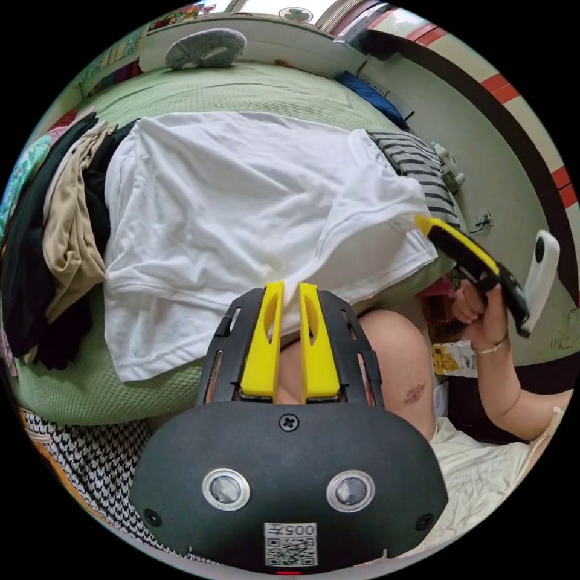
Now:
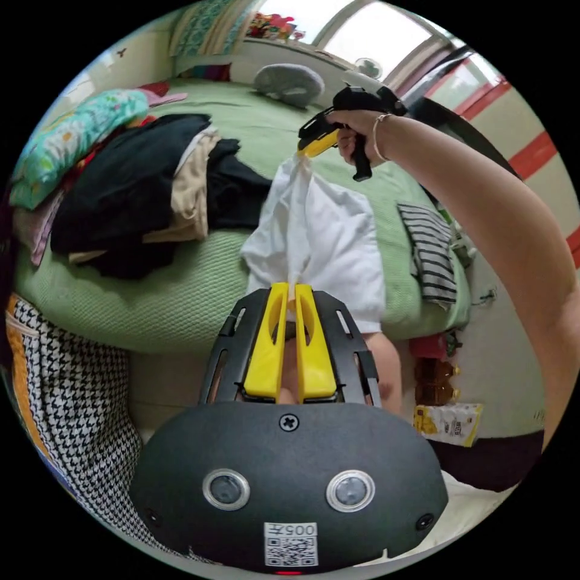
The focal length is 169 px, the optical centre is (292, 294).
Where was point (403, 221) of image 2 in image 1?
[384, 150]
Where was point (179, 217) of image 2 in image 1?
[56, 274]
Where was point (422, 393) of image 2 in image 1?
[435, 331]
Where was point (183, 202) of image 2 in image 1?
[54, 250]
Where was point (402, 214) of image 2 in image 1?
[379, 143]
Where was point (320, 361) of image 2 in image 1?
moved
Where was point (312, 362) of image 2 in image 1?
moved
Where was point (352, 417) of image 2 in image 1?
on the gripper
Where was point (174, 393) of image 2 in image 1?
hidden
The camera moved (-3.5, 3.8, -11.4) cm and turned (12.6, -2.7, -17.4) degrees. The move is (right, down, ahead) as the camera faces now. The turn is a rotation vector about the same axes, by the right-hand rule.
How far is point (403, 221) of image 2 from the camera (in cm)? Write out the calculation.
In image 1: (384, 150)
Lens distortion: too large to triangulate
Depth ≈ 50.1 cm
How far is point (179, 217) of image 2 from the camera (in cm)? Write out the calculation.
In image 1: (56, 274)
Lens distortion: too large to triangulate
Depth ≈ 17.8 cm
